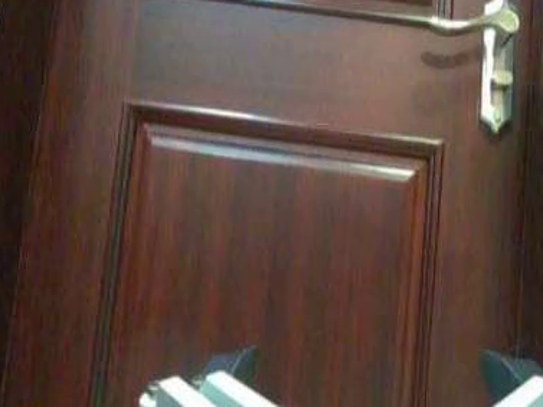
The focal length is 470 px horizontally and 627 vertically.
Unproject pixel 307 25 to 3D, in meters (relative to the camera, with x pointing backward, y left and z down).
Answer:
(-0.653, -0.053, -0.188)

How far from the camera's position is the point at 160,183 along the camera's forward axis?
665mm

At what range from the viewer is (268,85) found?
653 mm

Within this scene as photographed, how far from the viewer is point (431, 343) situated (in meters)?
0.585

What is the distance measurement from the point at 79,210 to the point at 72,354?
0.143m

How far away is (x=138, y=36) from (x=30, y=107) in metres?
0.154

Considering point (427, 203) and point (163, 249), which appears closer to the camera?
point (427, 203)

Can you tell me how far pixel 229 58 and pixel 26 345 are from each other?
391 millimetres

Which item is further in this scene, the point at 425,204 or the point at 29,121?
the point at 29,121

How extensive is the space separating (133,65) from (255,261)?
267 millimetres

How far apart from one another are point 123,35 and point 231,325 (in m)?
0.339

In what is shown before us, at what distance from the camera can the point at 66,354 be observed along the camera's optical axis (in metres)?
0.661

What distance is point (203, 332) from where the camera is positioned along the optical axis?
638 millimetres

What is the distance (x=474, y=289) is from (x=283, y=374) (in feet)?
0.873

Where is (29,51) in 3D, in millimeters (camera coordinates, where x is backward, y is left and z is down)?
(-662, 307, -149)

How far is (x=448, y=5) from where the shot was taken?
622 mm

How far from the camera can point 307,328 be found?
2.022 feet

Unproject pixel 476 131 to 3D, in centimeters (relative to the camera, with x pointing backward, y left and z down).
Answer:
(-59.8, -27.9, -7.4)

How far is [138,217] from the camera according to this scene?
2.181ft

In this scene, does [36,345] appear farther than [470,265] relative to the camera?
Yes

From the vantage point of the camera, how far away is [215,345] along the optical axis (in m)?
0.633
